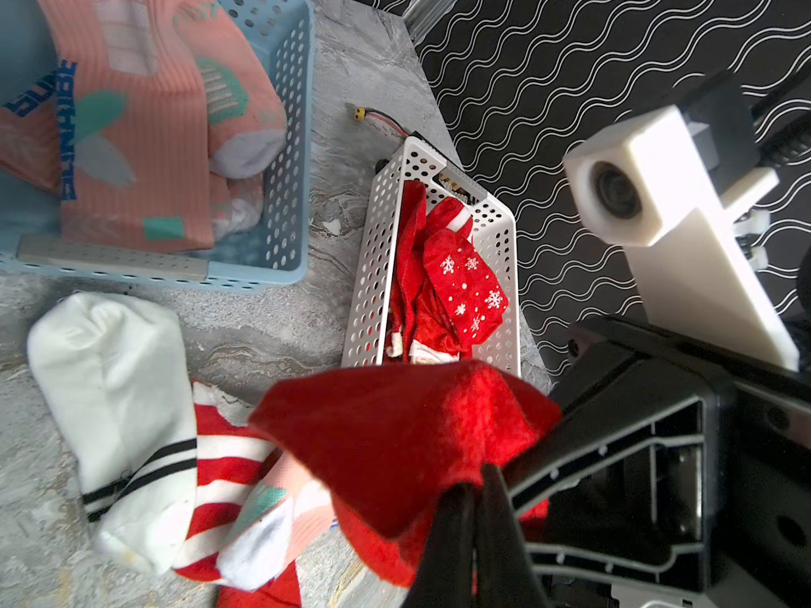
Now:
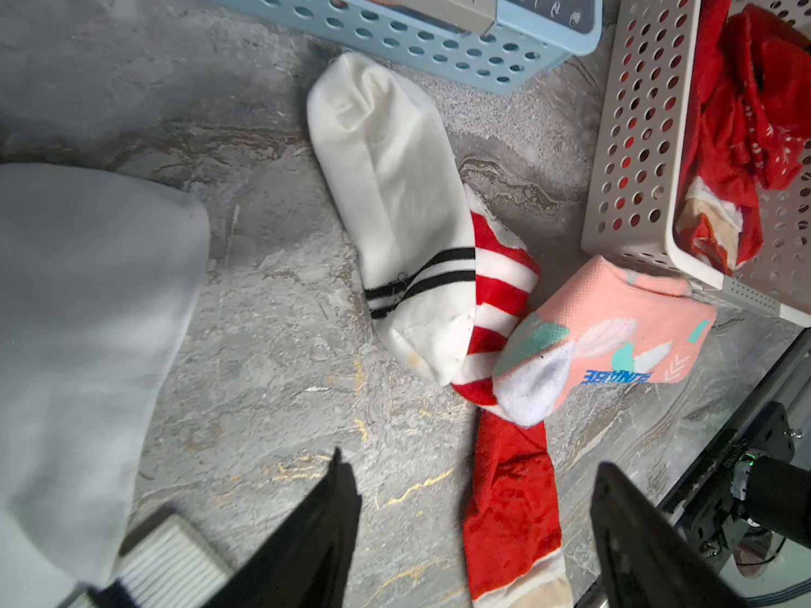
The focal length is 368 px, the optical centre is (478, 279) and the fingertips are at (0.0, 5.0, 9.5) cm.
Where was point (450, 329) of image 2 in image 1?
[162, 518]
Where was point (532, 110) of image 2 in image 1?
[286, 299]
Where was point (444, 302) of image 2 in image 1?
[158, 494]
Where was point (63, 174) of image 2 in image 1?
out of view
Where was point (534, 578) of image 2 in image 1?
out of view
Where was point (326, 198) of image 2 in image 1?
[45, 413]
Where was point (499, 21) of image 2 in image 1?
[210, 276]
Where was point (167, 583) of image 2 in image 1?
out of view
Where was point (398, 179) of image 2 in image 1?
[127, 386]
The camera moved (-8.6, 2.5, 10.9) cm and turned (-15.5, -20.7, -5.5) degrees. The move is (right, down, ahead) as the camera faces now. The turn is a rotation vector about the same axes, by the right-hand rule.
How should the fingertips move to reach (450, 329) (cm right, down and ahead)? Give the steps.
In image 1: (162, 518)
Lens distortion: small
With the camera's turn undone = (162, 518) rotated by (15.5, 20.7, 5.5) degrees = (352, 348)
Disparity in x = 352 − 450 = -98 px
Pixels from centre = 352 − 478 = -126 px
Depth = (focal length × move right − pixels from centre × move ahead) / disparity = (368 × (-8.6) − (-126) × 10.9) / (-98) = (-3164.8 − (-1373.4)) / (-98) = -1791.4 / (-98) = 18.3 cm
Right of the camera ≈ -1.4 cm
Down from the camera ≈ 2.3 cm
Offset = (right, down, depth) − fingertips = (-1.4, 2.3, 18.3) − (0.0, 5.0, 9.5) = (-1.4, -2.7, 8.8) cm
Would closing now pinch that exact spot? no
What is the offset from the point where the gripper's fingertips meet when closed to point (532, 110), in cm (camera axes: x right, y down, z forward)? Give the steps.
In image 1: (286, 299)
Lens distortion: small
With the camera's turn undone = (286, 299) rotated by (15.5, 20.7, 5.5) degrees = (435, 189)
Disparity in x = 435 − 532 = -97 px
Pixels from centre = 435 − 478 = -43 px
Depth = (focal length × move right − pixels from centre × move ahead) / disparity = (368 × (-8.6) − (-43) × 10.9) / (-97) = (-3164.8 − (-468.7)) / (-97) = -2696.1 / (-97) = 27.8 cm
Right of the camera ≈ 4.1 cm
Down from the camera ≈ -11.9 cm
Offset = (right, down, depth) − fingertips = (4.1, -11.9, 27.8) − (0.0, 5.0, 9.5) = (4.1, -16.9, 18.3) cm
Would closing now pinch that exact spot? no
